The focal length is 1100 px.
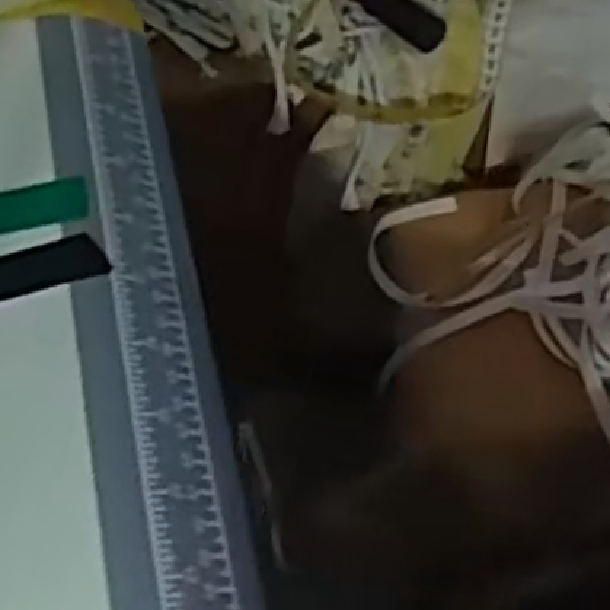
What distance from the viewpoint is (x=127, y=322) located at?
372mm

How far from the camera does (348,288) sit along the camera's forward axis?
2.668 feet

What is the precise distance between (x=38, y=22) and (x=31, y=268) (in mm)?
111

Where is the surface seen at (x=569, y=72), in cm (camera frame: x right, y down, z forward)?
(17.1, -15.0, 69.3)

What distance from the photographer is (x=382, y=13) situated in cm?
65.1

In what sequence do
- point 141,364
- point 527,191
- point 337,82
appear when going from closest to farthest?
1. point 141,364
2. point 337,82
3. point 527,191

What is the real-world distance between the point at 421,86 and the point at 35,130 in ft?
1.018

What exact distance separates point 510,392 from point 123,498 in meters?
0.383

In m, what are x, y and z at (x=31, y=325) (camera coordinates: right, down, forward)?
(-0.087, 0.006, 0.364)

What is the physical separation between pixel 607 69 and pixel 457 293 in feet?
0.586

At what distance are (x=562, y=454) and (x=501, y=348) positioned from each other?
2.84 inches

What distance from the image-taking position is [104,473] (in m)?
0.340

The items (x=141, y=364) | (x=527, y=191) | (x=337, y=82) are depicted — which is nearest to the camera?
(x=141, y=364)

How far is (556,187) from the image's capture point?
0.750 meters

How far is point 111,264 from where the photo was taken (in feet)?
1.253

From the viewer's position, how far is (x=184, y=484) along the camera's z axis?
1.151 ft

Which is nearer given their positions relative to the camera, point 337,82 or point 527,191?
point 337,82

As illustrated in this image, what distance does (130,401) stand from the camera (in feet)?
1.169

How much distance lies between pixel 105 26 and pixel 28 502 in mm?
198

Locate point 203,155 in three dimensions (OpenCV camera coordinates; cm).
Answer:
(-7.8, -11.6, 85.1)

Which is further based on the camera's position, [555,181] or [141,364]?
[555,181]

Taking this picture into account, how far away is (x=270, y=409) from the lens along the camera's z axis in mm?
1058

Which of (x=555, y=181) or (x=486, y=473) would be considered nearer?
(x=486, y=473)
